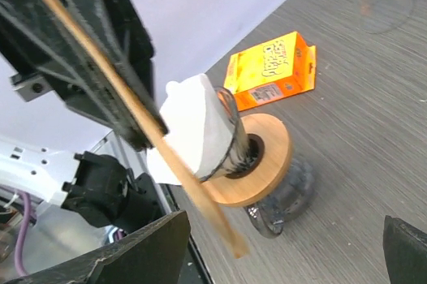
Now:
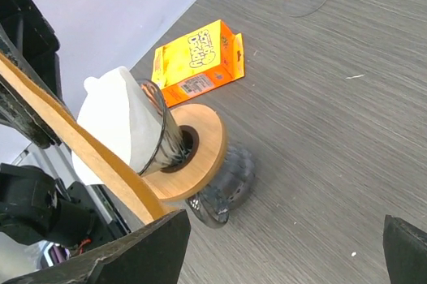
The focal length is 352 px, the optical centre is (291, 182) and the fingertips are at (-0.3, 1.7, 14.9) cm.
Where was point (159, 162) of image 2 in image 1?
[225, 168]
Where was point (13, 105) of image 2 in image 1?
[118, 111]
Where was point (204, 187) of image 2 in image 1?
[264, 196]
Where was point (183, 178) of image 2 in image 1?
[245, 186]
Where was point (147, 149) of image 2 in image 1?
[216, 155]
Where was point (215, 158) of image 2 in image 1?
[278, 170]
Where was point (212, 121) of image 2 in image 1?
[279, 133]
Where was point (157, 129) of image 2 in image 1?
[227, 137]
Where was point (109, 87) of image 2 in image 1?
[189, 92]
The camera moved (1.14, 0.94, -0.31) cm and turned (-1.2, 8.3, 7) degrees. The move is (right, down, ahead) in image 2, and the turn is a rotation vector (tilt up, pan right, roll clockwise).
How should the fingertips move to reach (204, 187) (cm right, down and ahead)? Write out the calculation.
Same point in image 1: (264, 196)
Lens distortion: small
Without the rotation = (264, 196) rotated by (1.2, -8.3, -7) degrees = (213, 195)
Parallax in x = 213 − 204 = 9 px, too small to triangulate
Estimated depth ≈ 39.8 cm
Right of the camera = (x − centre x) × depth ÷ focal length = (204 − 291) × 39.8 ÷ 352 = -9.8 cm
Down from the camera = (y − centre y) × depth ÷ focal length = (187 − 182) × 39.8 ÷ 352 = 0.6 cm
From the fingertips = (right, down, depth) − fingertips = (-9.8, 0.6, 39.8) − (-0.3, 1.7, 14.9) = (-9.5, -1.1, 24.9) cm
If I closed now, would that point be between the fingertips? no
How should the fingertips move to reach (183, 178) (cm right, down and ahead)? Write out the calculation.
Same point in image 1: (245, 186)
Lens distortion: small, but the shift is too small to rely on once the turn is undone
Estimated depth ≈ 37.1 cm
Right of the camera = (x − centre x) × depth ÷ focal length = (183 − 291) × 37.1 ÷ 352 = -11.4 cm
Down from the camera = (y − centre y) × depth ÷ focal length = (178 − 182) × 37.1 ÷ 352 = -0.4 cm
From the fingertips = (right, down, depth) − fingertips = (-11.4, -0.4, 37.1) − (-0.3, 1.7, 14.9) = (-11.1, -2.1, 22.2) cm
If I closed now, would that point be between the fingertips? no
